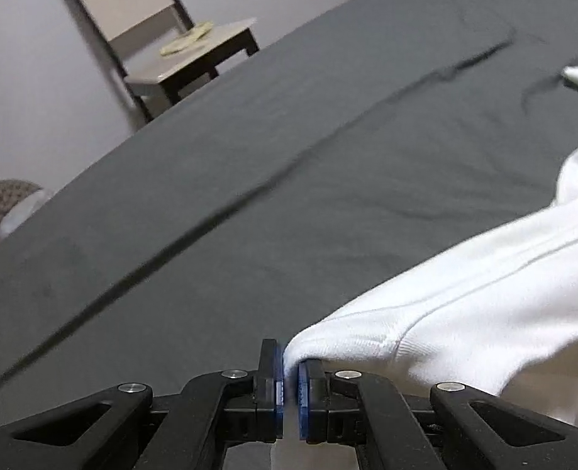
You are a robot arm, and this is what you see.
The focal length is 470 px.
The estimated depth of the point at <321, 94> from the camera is 653 millimetres.
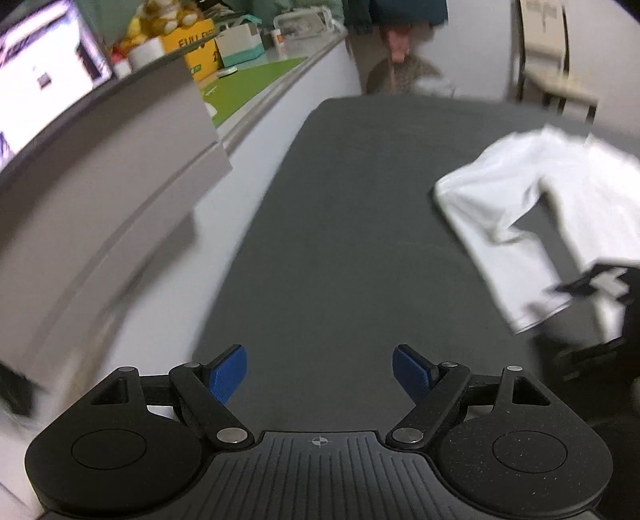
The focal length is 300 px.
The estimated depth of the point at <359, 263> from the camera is 387 millimetres.
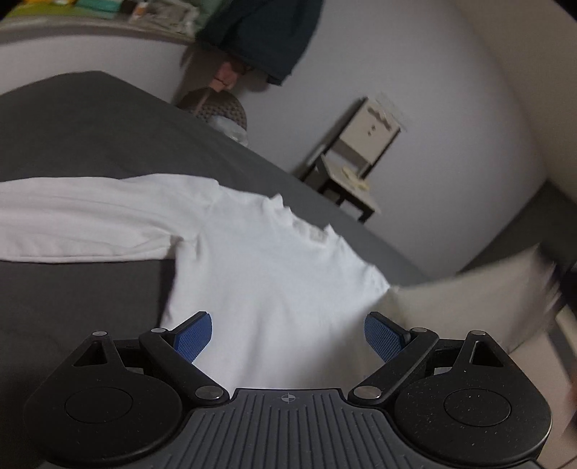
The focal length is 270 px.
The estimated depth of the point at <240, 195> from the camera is 480 millimetres.
